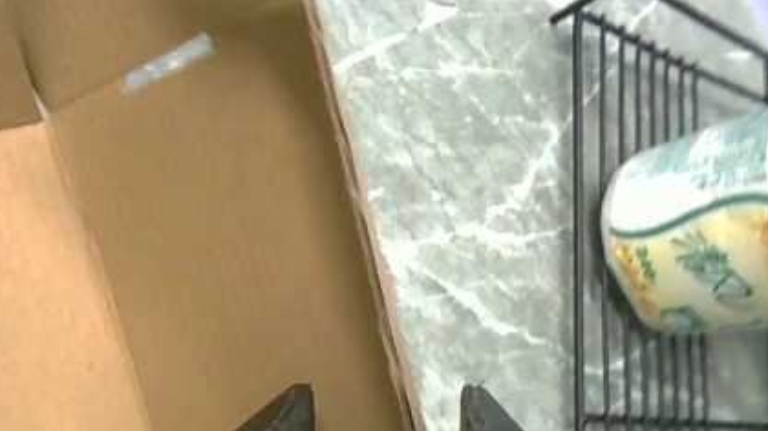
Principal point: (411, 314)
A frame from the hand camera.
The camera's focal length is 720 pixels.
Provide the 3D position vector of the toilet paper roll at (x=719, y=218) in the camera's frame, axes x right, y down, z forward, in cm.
13.3, -4.1, 30.9

